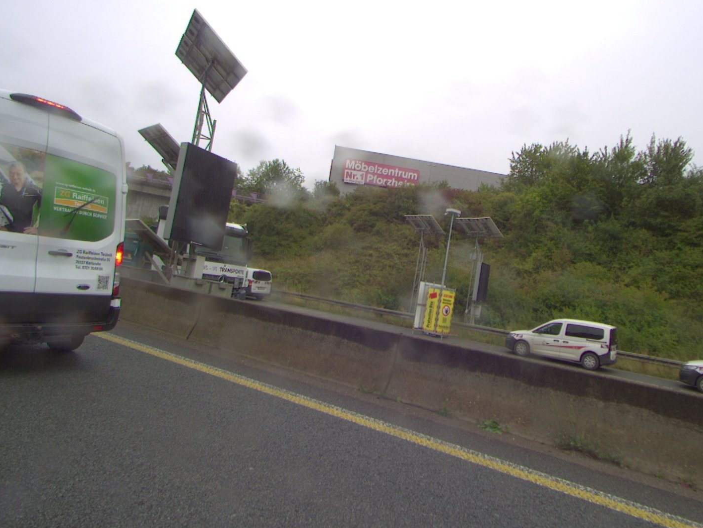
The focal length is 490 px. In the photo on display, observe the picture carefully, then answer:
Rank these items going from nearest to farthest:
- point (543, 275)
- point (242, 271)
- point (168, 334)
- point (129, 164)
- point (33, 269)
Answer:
point (33, 269) < point (129, 164) < point (168, 334) < point (242, 271) < point (543, 275)

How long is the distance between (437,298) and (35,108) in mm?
19587

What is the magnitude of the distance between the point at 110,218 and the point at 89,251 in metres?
0.43

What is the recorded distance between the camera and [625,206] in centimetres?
3245

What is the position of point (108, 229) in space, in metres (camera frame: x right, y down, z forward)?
(-2.74, -0.38, 5.88)

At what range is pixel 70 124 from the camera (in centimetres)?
553

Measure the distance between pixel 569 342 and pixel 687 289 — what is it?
39.9 ft

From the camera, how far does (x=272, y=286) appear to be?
1229 inches

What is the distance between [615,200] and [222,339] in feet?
113

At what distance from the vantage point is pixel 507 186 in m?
46.3

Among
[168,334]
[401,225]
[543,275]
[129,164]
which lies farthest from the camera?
[401,225]

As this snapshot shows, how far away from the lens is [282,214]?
46.1 meters

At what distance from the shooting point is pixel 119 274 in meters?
6.03

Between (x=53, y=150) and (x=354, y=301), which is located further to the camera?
(x=354, y=301)

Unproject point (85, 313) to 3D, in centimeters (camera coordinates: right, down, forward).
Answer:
(-286, 52, 561)

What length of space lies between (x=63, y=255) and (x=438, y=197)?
4063 centimetres

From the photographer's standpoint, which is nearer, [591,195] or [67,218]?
[67,218]

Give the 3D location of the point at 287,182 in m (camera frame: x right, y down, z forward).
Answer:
(-9.01, -11.22, 71.75)

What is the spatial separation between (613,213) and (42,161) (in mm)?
32483

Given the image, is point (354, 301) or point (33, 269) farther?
point (354, 301)

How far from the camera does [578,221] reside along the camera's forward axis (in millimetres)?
34640

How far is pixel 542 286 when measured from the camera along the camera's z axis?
92.3ft

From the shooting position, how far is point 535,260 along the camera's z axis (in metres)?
31.7
